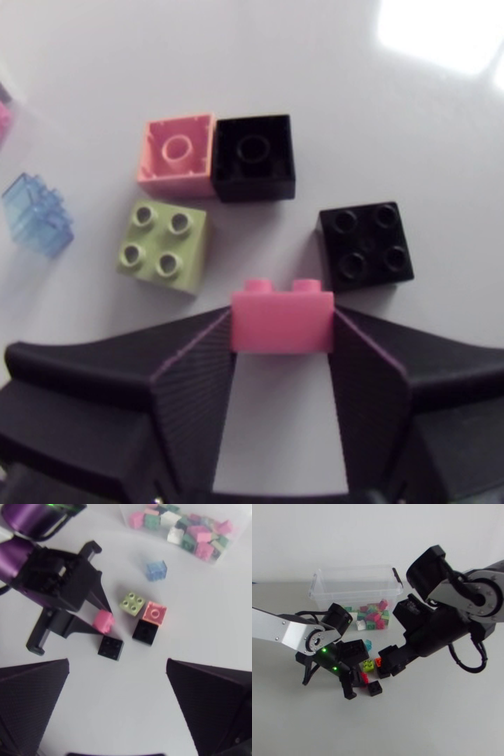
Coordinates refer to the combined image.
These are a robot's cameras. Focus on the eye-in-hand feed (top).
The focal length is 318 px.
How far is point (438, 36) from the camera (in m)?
0.179
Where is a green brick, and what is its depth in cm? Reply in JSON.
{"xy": [164, 243], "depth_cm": 11.5}
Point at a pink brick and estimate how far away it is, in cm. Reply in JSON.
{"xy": [281, 313], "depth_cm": 9.3}
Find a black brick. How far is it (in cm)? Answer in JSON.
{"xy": [366, 247], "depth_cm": 11.4}
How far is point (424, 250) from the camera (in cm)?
13.1
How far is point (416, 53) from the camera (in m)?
0.171
